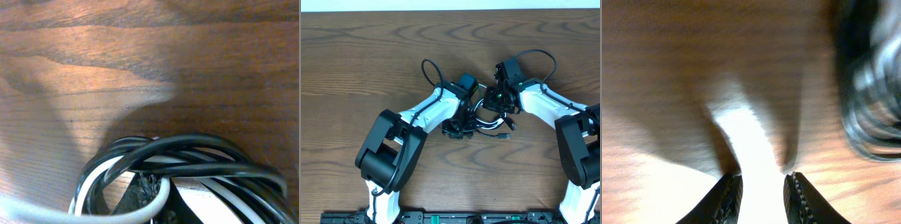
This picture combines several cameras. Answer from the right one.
sensor-to-point 695,100 distance: 7cm
point 813,138 depth: 9cm
lens-to-point 804,116 distance: 8cm
point 892,162 distance to camera: 11cm
nearer of point 799,177 and point 673,49: point 673,49
point 709,89 distance from viewpoint: 6cm
